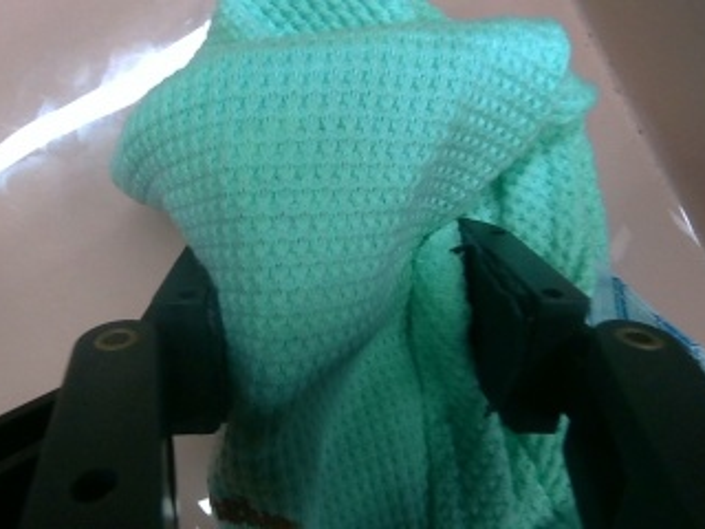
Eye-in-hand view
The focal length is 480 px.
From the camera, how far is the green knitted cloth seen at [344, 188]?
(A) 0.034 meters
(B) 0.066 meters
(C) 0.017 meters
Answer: (B)
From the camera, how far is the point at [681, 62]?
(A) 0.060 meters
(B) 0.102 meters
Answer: (B)
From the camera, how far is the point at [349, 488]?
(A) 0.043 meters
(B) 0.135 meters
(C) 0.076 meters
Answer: (C)
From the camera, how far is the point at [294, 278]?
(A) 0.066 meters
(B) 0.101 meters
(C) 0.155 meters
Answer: (A)
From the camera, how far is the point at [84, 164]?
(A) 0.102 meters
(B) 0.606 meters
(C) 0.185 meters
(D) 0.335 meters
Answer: (A)
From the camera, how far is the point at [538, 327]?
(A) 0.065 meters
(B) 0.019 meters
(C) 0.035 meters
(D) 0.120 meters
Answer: (A)
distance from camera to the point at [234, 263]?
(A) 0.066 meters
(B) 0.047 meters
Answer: (A)
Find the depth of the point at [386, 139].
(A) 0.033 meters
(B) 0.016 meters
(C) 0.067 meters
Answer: (C)
